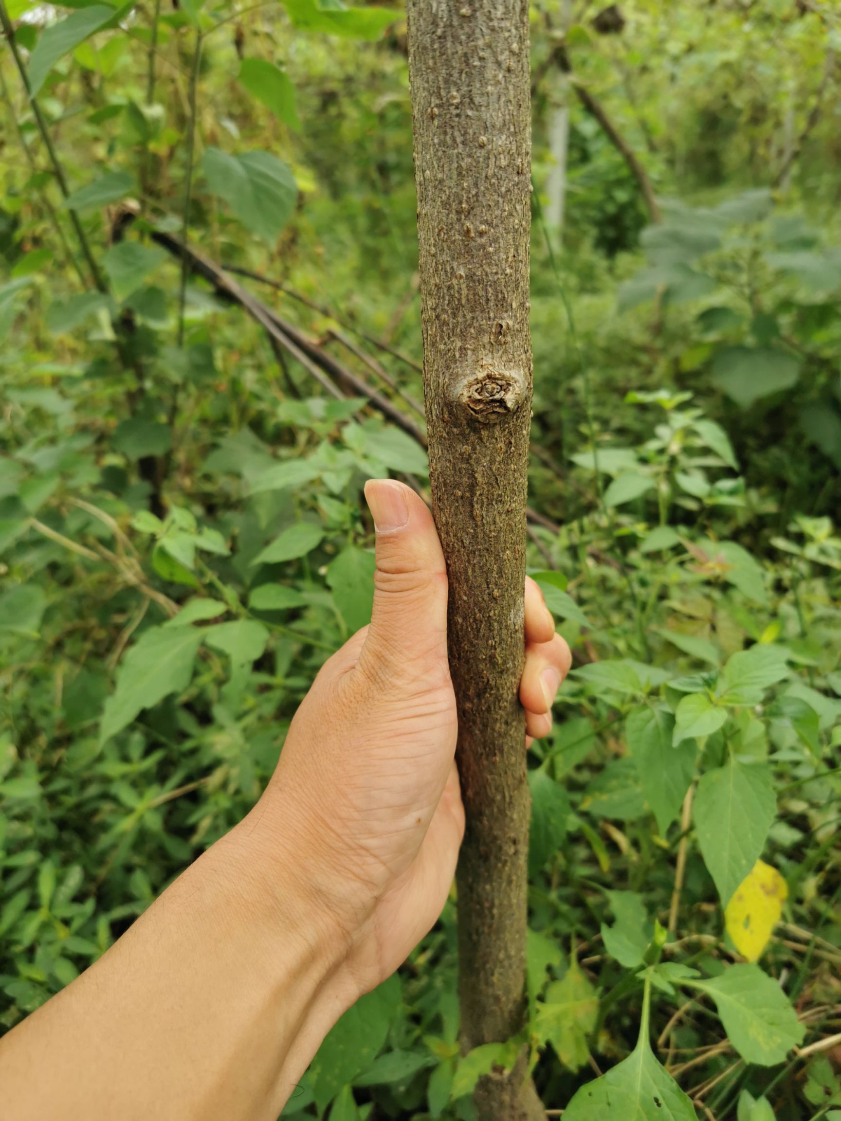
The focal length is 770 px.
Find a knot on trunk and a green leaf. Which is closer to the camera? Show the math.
Knot on trunk: pixel (490, 393), depth: about 27.9 cm
Green leaf: pixel (733, 821), depth: about 34.1 cm
Compare the depths: 27.9 < 34.1
Answer: knot on trunk
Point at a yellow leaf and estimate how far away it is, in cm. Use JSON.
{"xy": [756, 909], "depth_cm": 41.2}
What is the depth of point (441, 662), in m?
0.345
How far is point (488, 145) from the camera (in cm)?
26.1
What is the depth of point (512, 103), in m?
0.262
